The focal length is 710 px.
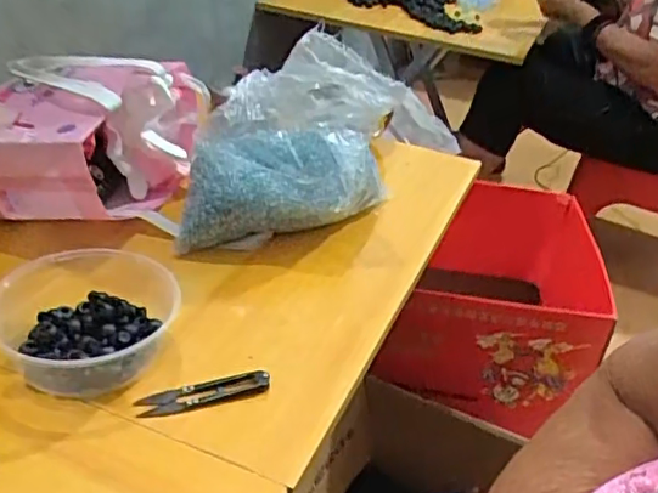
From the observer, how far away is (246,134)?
0.708 meters

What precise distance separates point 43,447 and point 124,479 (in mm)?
67

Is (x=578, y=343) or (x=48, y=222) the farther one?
(x=578, y=343)

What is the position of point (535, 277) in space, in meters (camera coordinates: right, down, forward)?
(0.379, 0.057, 1.293)

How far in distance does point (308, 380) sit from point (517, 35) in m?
1.097

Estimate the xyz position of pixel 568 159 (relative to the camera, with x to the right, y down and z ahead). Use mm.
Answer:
(710, -258, 2092)

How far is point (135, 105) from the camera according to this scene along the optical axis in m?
0.771

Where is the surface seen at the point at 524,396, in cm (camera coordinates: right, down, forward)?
(28.1, 21.5, 101.3)

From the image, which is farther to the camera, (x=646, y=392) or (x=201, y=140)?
(x=201, y=140)

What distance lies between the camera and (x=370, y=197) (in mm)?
791

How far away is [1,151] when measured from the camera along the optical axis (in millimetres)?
646

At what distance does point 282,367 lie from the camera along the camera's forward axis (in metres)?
0.590

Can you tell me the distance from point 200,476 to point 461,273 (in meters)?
0.852

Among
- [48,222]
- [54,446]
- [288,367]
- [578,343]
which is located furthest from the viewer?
[578,343]

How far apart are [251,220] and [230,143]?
0.082 meters

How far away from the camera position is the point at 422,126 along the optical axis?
119.2 centimetres

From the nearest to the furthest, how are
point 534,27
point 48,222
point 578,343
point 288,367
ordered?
point 288,367 < point 48,222 < point 578,343 < point 534,27

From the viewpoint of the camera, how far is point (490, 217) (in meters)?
1.205

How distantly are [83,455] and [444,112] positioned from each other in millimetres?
2339

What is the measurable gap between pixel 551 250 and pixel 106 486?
3.184ft

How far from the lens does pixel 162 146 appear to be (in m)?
0.769

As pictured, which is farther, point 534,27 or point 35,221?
point 534,27

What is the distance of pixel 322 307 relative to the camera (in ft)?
2.161
